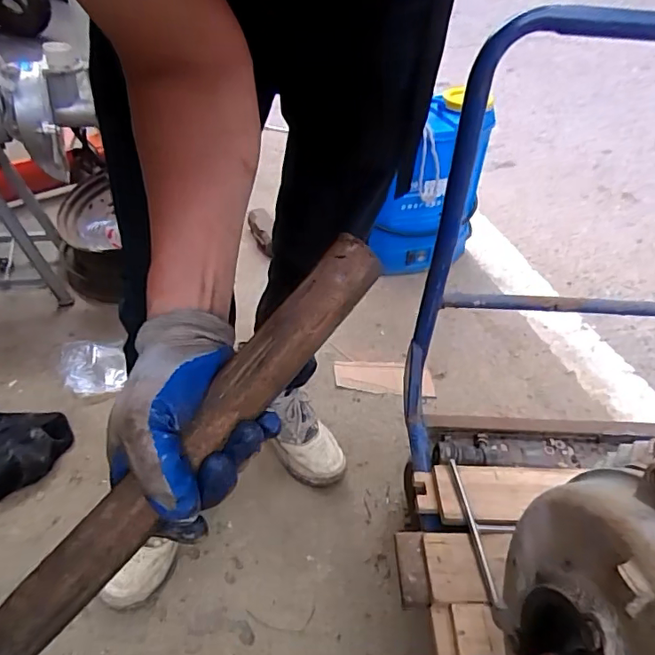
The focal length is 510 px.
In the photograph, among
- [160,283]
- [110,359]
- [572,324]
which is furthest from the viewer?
[572,324]

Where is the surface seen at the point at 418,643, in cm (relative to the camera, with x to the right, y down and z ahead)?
(13.7, 47.5, 76.6)

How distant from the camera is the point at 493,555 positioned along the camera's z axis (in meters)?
0.592

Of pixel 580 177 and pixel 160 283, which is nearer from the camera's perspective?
pixel 160 283

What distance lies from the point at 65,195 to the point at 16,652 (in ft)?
3.715

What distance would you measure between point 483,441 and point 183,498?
1.909ft

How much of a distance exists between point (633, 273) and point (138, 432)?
153.7cm

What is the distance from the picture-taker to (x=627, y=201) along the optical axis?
1773 mm

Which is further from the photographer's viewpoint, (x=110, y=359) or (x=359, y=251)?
(x=110, y=359)

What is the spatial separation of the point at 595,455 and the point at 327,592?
47.8 cm

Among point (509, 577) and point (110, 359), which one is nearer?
point (509, 577)

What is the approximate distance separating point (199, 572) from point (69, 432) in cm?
38.3

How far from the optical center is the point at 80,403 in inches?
40.97

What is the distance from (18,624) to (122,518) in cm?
8.0

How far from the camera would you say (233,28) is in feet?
1.173

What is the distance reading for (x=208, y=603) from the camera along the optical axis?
0.796 m

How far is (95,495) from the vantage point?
0.942 meters

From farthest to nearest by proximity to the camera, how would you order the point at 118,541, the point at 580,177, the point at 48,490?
the point at 580,177 > the point at 48,490 > the point at 118,541

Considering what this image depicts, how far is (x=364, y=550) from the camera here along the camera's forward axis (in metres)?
0.894

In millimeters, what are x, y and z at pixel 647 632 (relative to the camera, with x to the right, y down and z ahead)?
(174, 166, 277)

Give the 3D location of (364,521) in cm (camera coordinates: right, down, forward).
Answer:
(6.8, 35.7, 93.7)

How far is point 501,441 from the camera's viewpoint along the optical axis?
0.780 metres

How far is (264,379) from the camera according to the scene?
313 mm
